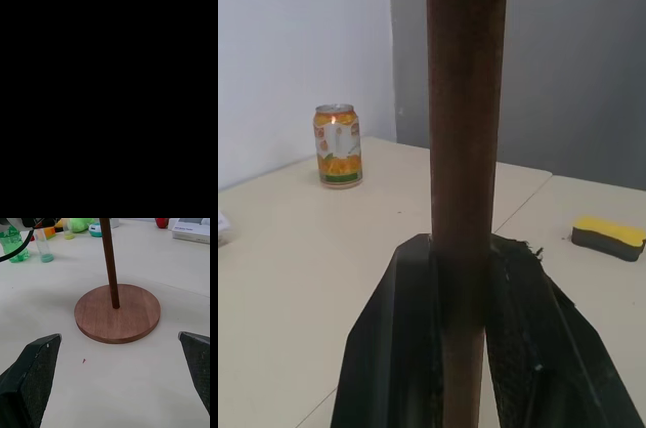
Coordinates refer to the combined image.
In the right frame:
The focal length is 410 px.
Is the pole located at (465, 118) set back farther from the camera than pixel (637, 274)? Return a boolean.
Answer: False
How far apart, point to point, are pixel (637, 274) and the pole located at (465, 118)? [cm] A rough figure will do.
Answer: Approx. 37 centimeters
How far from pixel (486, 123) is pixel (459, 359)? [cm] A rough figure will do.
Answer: Approx. 5 centimeters
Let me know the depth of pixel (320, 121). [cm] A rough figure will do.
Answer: Approx. 52 centimeters
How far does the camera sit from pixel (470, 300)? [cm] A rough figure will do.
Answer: Approx. 8 centimeters
